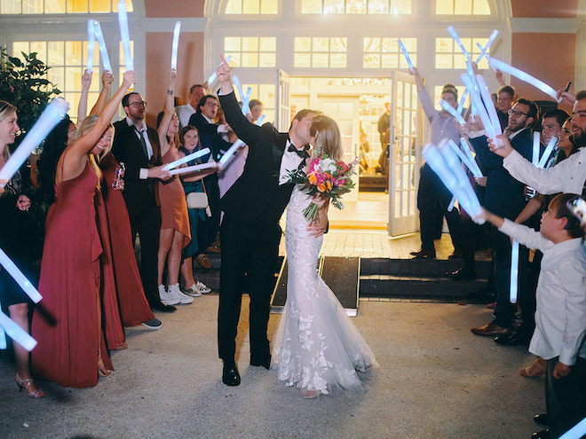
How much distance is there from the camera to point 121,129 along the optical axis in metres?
4.99

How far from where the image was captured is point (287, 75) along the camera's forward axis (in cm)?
836

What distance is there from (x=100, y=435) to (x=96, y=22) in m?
2.50

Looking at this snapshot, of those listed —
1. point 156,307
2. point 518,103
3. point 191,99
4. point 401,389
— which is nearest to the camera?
point 401,389

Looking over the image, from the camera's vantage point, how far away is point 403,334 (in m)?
4.82

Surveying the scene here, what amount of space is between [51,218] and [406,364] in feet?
8.44

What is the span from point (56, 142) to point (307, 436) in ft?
7.63

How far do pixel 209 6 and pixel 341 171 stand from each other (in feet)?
19.4

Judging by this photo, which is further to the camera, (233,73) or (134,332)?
(233,73)

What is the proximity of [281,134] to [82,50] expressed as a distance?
20.5 ft

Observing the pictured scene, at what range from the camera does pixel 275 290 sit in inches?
227

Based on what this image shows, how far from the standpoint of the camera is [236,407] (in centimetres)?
342

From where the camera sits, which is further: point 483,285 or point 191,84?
point 191,84

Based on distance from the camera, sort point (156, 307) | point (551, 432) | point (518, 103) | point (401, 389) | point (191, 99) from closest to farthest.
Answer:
point (551, 432)
point (401, 389)
point (518, 103)
point (156, 307)
point (191, 99)

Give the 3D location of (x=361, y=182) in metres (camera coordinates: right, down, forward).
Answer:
(1.74, -0.94, 14.84)

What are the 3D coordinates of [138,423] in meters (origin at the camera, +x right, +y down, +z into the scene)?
(-0.83, 1.11, 3.19)

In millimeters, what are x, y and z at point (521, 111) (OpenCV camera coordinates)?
(1756, -832, 4516)

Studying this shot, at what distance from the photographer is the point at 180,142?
6090 mm

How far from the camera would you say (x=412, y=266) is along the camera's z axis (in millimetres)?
6453

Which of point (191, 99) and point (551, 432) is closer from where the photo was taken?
point (551, 432)

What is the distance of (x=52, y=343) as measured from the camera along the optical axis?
3684 millimetres

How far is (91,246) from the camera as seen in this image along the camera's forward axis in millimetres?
3703

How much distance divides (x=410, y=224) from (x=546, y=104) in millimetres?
2367
